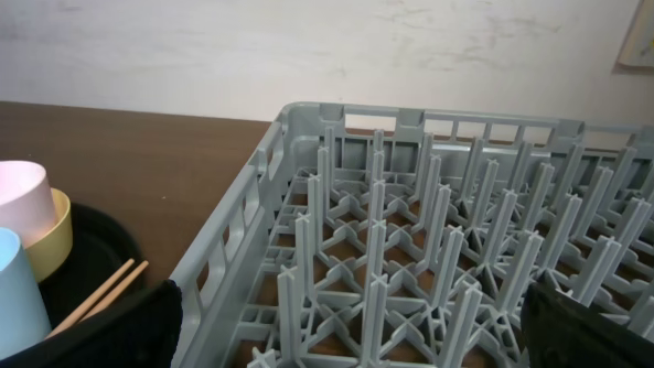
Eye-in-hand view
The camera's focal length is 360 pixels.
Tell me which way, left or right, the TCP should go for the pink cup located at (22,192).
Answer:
left
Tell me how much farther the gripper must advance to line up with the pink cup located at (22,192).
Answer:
174 millimetres
